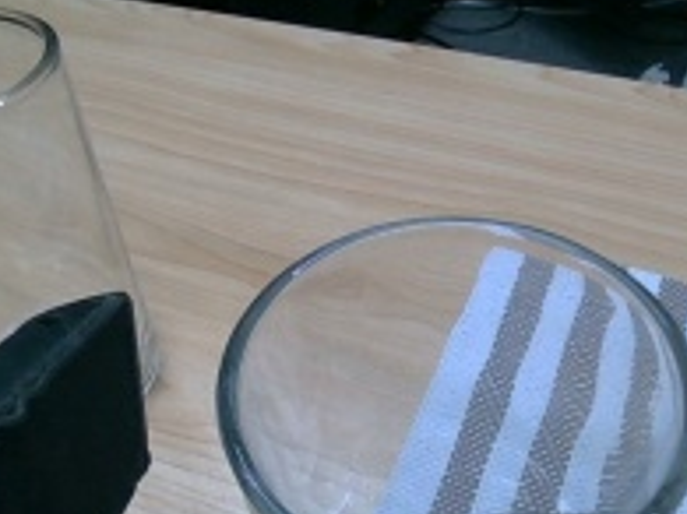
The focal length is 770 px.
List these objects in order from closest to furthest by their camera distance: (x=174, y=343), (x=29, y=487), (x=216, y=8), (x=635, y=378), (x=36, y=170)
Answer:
(x=29, y=487) < (x=635, y=378) < (x=36, y=170) < (x=174, y=343) < (x=216, y=8)

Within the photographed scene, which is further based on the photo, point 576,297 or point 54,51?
point 54,51

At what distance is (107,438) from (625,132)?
295 mm

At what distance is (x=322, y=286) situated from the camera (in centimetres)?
11.7

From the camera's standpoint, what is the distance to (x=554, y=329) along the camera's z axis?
0.124 metres

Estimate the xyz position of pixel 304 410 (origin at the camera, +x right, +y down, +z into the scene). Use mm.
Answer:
(-6, 26, 127)

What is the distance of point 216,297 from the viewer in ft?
0.892

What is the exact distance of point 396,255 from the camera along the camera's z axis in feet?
0.393

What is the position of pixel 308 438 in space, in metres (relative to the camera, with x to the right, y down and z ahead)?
(-0.006, 0.032, 0.132)

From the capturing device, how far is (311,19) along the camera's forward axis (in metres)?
1.526

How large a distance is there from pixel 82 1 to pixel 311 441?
1.338ft

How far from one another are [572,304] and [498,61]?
0.935ft

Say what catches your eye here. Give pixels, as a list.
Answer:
- glass (459, 469)

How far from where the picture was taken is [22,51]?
197 mm

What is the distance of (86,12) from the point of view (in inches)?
17.99

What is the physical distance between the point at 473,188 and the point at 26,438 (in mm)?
255

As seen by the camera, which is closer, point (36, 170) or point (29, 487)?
point (29, 487)

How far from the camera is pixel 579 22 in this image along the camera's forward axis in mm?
1751
